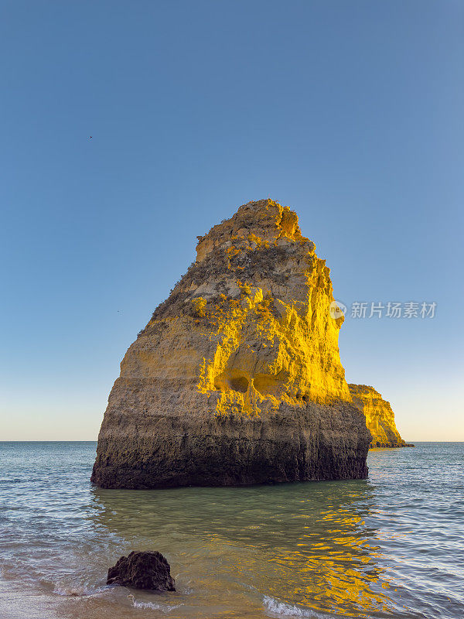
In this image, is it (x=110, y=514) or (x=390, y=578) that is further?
(x=110, y=514)

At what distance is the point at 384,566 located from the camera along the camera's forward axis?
690cm

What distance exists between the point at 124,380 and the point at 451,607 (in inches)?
553

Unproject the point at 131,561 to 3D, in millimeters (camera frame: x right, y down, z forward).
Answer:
(-1313, 3299, 5816)

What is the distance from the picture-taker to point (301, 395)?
736 inches

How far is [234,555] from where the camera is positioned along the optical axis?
7.27 metres

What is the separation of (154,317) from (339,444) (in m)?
9.98

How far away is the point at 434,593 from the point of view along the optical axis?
5859 mm

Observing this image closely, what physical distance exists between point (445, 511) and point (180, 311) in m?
11.5

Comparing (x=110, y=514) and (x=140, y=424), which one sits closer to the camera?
(x=110, y=514)

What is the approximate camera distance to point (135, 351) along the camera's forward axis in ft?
59.0

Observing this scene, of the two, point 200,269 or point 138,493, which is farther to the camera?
point 200,269

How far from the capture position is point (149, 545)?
26.7 feet

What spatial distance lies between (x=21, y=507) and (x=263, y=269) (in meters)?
13.2

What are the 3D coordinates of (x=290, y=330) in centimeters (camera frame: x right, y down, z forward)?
(257, 90, 1952)

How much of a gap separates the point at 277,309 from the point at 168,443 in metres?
7.38

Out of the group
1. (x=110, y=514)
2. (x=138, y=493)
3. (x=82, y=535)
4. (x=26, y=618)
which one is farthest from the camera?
(x=138, y=493)

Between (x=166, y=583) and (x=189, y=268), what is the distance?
17611 millimetres

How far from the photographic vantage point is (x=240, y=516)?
10.7 metres

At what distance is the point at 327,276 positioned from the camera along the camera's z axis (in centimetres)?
2267

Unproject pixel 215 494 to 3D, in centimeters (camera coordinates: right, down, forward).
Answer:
(-54, 597, 1430)

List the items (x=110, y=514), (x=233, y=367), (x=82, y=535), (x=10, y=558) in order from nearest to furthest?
(x=10, y=558) < (x=82, y=535) < (x=110, y=514) < (x=233, y=367)

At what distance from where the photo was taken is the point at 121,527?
9.76 metres
